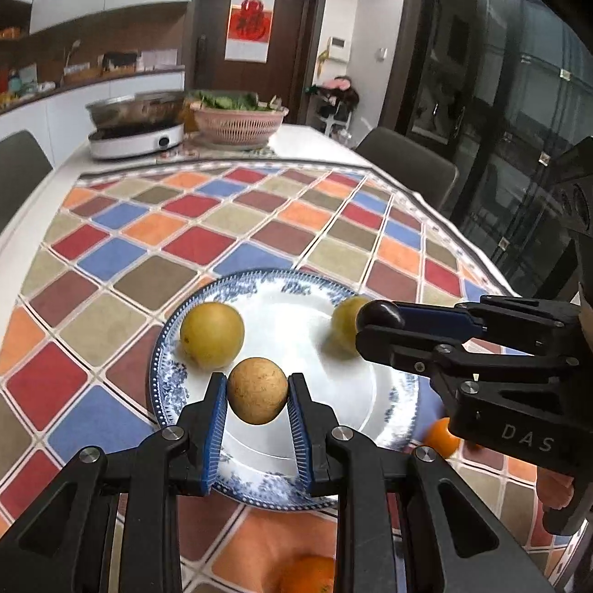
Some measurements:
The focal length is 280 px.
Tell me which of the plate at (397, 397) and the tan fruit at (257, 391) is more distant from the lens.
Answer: the plate
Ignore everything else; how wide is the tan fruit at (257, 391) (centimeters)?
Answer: 2.4 cm
